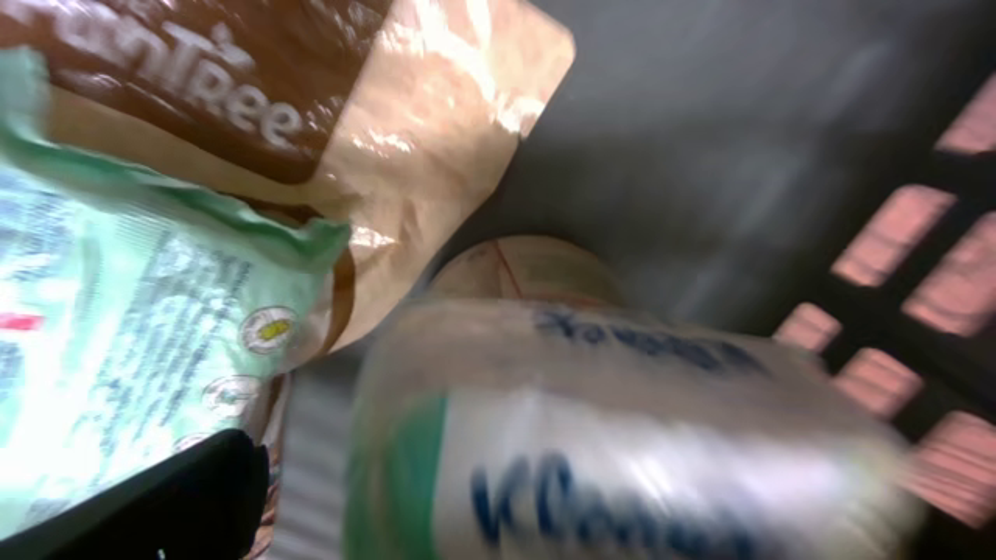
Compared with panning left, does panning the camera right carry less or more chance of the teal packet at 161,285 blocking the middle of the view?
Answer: Less.
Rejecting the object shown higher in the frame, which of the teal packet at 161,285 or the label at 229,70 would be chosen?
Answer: The teal packet.
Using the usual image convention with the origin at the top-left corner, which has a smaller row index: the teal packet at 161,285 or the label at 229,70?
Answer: The label.
